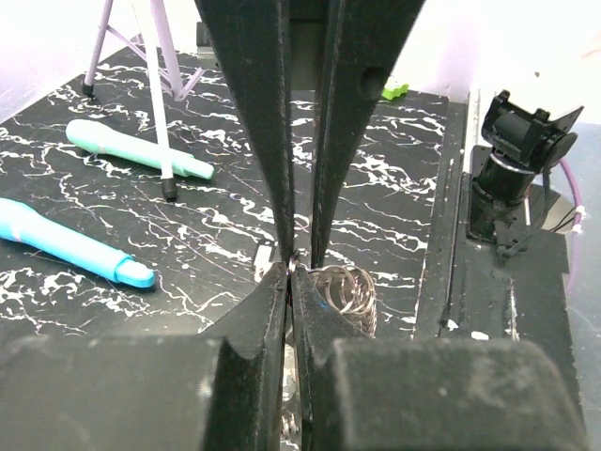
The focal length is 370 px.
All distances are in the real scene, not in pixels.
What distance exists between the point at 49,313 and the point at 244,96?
38.5 cm

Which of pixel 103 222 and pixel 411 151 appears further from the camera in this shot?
pixel 411 151

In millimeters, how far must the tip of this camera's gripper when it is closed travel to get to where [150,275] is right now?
282

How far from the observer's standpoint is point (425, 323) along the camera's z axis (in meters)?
0.382

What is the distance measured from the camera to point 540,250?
44.2cm

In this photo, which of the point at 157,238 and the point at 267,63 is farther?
the point at 157,238

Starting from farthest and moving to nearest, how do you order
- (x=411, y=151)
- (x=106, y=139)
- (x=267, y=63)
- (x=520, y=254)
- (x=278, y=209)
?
(x=411, y=151) → (x=106, y=139) → (x=520, y=254) → (x=278, y=209) → (x=267, y=63)

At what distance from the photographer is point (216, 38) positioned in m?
0.093

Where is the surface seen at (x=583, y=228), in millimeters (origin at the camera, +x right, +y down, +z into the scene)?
(372, 0, 466)

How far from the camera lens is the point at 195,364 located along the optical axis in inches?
1.49

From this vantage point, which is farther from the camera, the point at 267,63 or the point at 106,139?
the point at 106,139

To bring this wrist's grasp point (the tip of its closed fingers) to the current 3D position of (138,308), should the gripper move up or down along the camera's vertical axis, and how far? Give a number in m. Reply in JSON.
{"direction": "down", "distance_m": 0.066}

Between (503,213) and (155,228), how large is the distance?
0.444 m

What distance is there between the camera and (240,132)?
59.5 centimetres

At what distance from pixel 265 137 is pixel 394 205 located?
1.318 ft

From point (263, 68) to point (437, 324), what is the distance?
35.5cm

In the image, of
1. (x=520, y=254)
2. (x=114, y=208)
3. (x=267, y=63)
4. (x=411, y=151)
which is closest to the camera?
(x=267, y=63)

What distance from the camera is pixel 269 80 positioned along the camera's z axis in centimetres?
10.1

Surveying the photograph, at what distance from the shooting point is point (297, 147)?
573 millimetres

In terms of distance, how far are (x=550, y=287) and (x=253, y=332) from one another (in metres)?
0.442

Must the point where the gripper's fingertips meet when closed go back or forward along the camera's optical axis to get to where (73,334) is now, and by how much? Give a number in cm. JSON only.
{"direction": "forward", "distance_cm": 21.5}

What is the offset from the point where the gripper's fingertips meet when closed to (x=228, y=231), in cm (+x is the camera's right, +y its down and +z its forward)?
(-7.8, -1.4, 30.6)

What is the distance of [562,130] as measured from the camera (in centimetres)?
39.1

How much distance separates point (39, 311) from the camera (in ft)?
1.246

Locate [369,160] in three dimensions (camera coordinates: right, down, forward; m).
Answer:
(0.114, -0.102, 0.553)

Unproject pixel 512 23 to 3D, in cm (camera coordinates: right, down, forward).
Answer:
(36.0, -33.6, 59.8)

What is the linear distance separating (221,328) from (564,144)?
460mm
